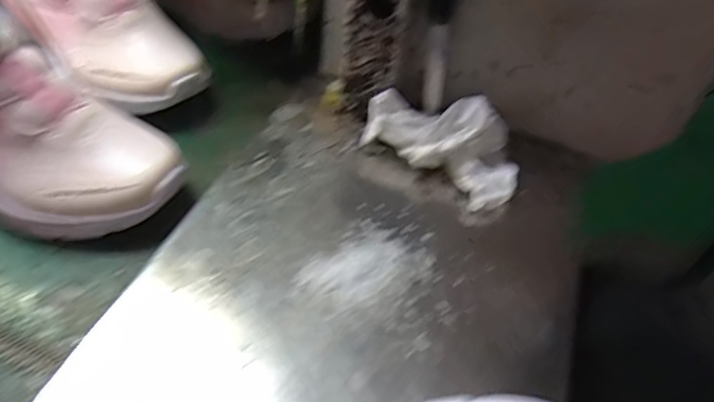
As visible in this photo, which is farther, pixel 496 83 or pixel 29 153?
pixel 496 83

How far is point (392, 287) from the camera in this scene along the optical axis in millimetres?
320

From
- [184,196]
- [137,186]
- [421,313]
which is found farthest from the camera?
[184,196]

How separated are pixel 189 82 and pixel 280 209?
0.470 ft

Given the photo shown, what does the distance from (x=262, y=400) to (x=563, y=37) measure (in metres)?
0.291

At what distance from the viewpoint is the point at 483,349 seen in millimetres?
299

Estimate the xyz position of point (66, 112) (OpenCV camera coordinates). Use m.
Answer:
(-0.178, -0.054, 0.341)

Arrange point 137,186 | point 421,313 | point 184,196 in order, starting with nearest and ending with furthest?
point 421,313, point 137,186, point 184,196

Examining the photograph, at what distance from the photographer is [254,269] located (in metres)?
0.320

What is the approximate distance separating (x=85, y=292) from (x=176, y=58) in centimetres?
19.0

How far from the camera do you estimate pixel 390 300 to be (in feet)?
1.033

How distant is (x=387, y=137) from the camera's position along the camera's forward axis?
1.271ft

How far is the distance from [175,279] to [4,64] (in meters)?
0.164

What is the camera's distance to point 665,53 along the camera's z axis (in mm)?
354

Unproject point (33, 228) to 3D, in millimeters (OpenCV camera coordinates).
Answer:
(-203, 17, 350)

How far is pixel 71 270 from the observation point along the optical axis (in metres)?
0.345

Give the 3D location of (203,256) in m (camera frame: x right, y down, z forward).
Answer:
(-0.089, 0.032, 0.322)

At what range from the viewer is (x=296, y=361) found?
283 mm

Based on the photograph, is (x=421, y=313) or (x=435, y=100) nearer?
(x=421, y=313)

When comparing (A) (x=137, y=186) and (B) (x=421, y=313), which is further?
(A) (x=137, y=186)

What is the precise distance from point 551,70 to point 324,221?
192 mm

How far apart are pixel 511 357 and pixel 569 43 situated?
210mm

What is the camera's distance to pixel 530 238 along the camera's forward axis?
1.189 ft
